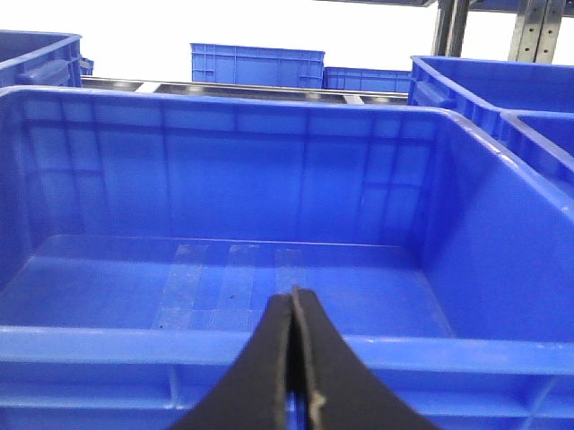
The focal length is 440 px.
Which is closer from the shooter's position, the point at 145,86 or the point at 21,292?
the point at 21,292

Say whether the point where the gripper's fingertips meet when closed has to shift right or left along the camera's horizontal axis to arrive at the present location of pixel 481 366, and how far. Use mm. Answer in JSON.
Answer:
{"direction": "right", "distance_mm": 64}

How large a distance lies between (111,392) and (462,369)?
0.433 ft

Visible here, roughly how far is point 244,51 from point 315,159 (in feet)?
2.90

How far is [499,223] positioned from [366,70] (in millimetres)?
1261

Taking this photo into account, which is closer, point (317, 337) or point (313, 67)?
point (317, 337)

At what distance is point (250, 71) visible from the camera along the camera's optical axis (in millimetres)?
1231

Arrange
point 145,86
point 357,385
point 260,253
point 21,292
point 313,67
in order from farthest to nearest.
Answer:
point 313,67 > point 145,86 > point 260,253 > point 21,292 > point 357,385

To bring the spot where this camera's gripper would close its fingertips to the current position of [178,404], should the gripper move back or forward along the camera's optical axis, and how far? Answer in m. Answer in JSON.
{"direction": "forward", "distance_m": 0.057}

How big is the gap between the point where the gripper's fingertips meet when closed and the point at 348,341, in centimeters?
4.7

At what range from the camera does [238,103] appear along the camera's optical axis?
405 millimetres

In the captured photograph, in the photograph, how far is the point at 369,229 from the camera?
0.47m

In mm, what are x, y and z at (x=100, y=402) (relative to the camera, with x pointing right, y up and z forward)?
(-74, -77, 173)

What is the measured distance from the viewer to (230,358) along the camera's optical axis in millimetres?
150

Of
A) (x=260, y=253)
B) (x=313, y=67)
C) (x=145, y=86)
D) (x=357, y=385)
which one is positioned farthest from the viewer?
(x=313, y=67)

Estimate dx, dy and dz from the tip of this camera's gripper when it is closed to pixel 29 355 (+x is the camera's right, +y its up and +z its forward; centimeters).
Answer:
(-8.6, -1.7, 2.7)

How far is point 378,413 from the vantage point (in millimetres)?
64

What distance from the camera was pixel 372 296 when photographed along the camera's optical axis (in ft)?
1.34

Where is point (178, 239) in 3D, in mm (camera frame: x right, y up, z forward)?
(-120, -36, 469)

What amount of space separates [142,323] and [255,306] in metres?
0.10

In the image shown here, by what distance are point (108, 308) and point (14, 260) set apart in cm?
10.6

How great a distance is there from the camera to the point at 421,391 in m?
0.17

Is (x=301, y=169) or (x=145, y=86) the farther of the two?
(x=145, y=86)

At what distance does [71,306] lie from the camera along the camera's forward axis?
37.8 centimetres

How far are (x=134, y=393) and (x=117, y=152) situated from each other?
0.974 feet

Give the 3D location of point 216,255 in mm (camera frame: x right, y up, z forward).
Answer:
(-75, -51, 449)

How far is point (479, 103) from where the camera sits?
46.1 centimetres
